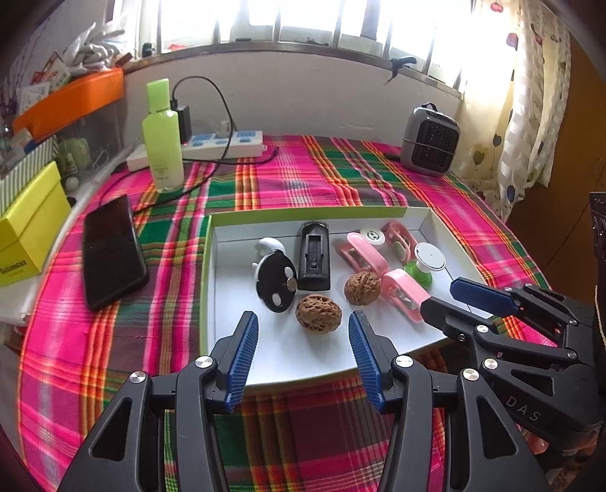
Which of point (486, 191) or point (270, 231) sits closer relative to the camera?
point (270, 231)

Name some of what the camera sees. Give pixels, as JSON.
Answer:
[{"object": "tray", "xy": [212, 265]}]

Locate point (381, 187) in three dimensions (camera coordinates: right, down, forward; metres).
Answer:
(0.121, -0.109, 0.336)

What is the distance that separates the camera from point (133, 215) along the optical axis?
0.235 meters

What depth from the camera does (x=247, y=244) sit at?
220 mm

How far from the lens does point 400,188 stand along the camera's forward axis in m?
0.340

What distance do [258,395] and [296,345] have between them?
0.046m

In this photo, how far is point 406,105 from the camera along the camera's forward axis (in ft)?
1.656

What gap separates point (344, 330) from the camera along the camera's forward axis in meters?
0.171

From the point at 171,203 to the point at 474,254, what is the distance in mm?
407

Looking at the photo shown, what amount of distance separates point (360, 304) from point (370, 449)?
0.112 metres

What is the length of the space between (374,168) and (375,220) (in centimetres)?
19.7

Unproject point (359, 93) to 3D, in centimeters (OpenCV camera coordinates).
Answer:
(14.4, -41.8, 47.5)

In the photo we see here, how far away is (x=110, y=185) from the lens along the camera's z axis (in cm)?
29.1

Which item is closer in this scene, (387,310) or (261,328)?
(261,328)

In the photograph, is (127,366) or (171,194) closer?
(127,366)

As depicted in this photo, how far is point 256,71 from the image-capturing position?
0.399m

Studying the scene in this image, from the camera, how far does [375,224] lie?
24.2cm
